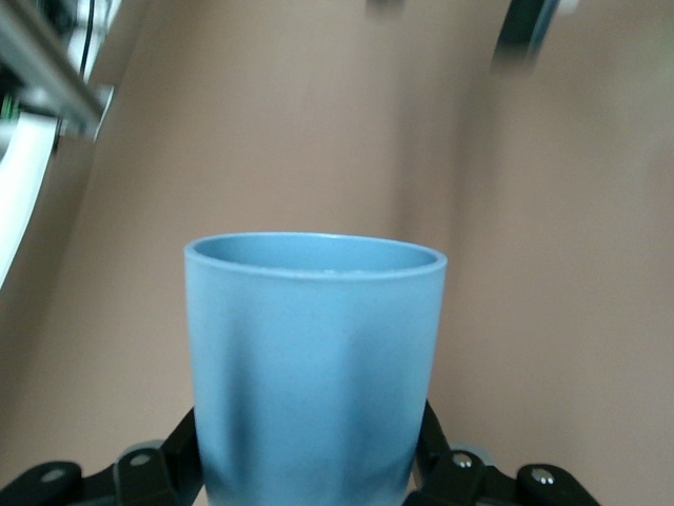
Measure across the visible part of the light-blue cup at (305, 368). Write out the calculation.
Actual size ≈ 6.6 cm
Edges: (192, 368), (430, 368)
Apparent size = 430 - 192 = 238 px
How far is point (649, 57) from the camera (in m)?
0.639
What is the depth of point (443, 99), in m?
0.586
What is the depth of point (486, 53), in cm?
61.6
